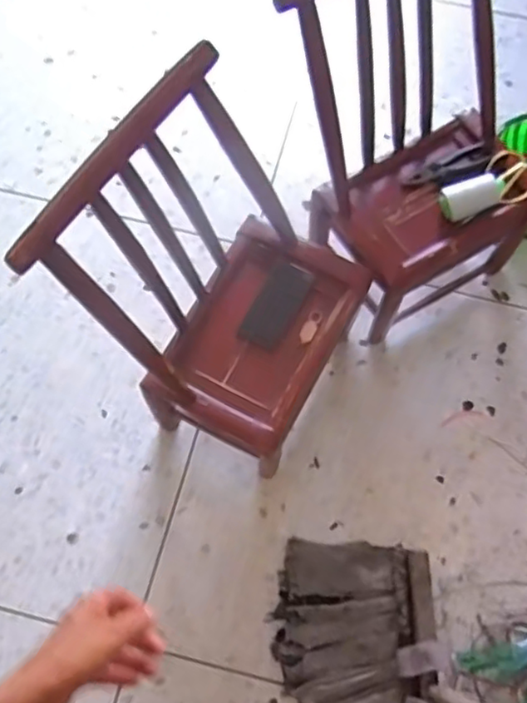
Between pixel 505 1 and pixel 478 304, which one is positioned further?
pixel 505 1

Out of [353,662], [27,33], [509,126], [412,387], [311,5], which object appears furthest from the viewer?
[27,33]

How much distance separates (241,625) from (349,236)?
770mm

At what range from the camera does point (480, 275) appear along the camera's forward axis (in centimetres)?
144.0

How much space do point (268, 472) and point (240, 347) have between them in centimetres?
30.7

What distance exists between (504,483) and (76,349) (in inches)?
38.15

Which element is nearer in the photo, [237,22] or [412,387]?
[412,387]

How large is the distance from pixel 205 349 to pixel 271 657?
0.595 m

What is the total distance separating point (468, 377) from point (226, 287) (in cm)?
58.8

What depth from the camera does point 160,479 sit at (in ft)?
4.212

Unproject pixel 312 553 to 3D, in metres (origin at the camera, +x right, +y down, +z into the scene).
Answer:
(0.095, 0.396, 1.218)

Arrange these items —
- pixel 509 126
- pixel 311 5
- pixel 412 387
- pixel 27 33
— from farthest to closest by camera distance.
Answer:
1. pixel 27 33
2. pixel 509 126
3. pixel 412 387
4. pixel 311 5

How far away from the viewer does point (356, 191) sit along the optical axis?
1.199 m

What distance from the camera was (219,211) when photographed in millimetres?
1577

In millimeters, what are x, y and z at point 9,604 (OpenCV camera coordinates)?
(-492, 490, 1209)

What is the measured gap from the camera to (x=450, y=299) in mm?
1426

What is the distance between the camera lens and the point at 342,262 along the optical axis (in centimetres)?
112.7

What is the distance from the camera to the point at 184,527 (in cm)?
125.6

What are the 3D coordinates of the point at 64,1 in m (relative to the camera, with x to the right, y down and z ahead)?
(-0.547, -0.963, 1.738)

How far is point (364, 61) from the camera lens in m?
1.074

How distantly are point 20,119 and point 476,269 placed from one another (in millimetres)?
1187

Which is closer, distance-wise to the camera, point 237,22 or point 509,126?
point 509,126

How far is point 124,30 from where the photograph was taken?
1.707 meters
